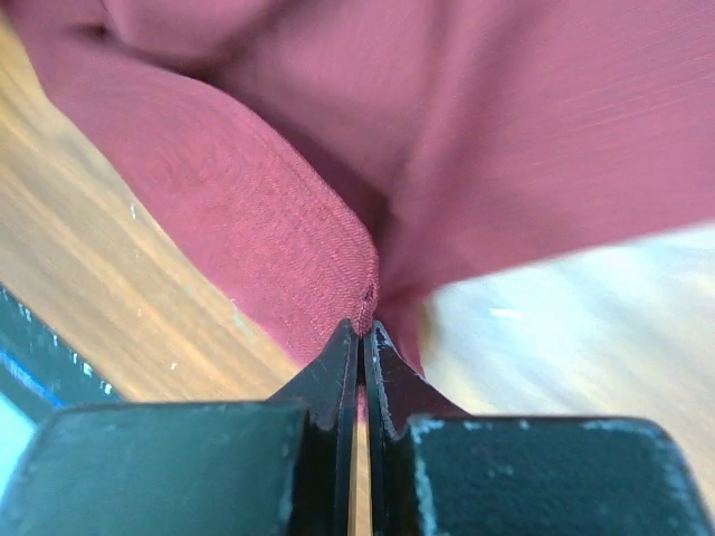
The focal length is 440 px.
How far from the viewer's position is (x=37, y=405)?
1.324 feet

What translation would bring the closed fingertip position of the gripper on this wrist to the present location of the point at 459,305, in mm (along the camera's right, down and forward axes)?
(56, 0, 107)

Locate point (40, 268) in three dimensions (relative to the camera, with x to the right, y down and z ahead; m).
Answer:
(-0.262, -0.005, 0.350)

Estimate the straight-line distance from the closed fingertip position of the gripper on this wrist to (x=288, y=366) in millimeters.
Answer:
174

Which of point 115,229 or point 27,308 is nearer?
point 115,229

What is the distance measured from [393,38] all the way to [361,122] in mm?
44

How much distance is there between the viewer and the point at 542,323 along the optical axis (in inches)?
9.67

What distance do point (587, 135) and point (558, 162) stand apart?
0.057 ft

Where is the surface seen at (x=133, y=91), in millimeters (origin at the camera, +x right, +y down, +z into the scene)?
(-139, -110, 260)

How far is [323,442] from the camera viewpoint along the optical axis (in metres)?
0.046

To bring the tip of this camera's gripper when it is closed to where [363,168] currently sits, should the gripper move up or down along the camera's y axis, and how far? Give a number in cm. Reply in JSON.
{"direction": "up", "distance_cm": 7.8}

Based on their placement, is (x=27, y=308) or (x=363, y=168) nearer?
(x=363, y=168)

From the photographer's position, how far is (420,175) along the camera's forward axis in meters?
0.236

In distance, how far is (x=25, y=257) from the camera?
13.79 inches

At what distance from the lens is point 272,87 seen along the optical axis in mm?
249

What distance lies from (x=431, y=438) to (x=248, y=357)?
302 millimetres

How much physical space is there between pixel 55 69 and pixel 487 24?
0.883 feet

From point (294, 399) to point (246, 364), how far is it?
0.254 metres

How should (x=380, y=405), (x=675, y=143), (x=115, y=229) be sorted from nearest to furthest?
(x=380, y=405) → (x=675, y=143) → (x=115, y=229)

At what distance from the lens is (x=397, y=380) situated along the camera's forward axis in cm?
9.1

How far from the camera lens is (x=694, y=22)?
184 mm

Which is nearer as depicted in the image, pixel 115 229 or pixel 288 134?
pixel 288 134

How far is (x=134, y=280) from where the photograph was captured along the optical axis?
1.063 ft

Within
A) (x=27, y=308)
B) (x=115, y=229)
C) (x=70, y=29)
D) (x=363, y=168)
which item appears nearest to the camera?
(x=363, y=168)

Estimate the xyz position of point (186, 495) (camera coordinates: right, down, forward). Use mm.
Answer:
(-12, 15, 30)

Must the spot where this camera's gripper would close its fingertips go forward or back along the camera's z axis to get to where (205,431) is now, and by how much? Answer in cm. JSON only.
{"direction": "back", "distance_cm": 11.7}

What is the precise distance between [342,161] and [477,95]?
0.080 meters
